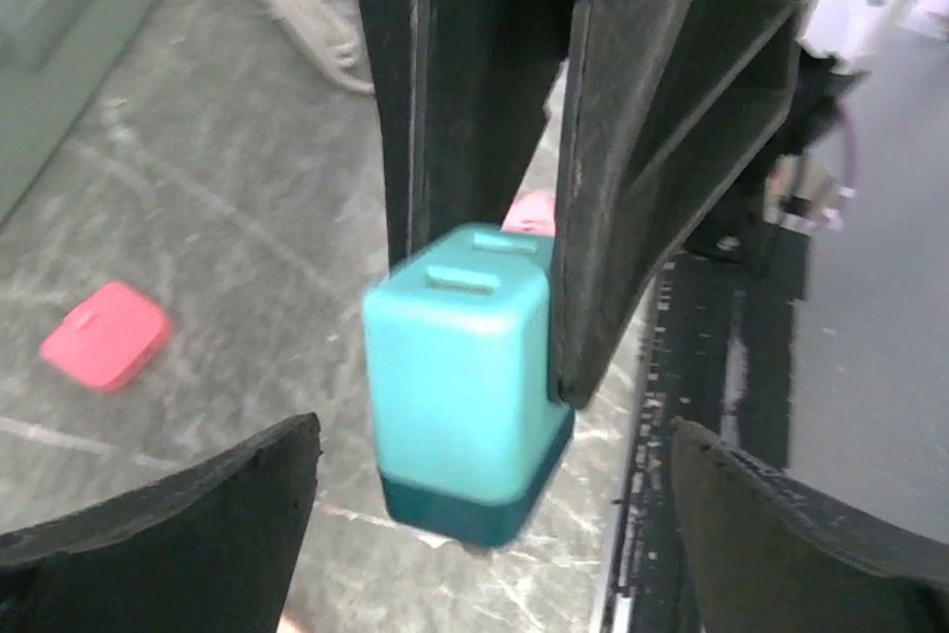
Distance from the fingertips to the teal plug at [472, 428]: 5.2 cm.
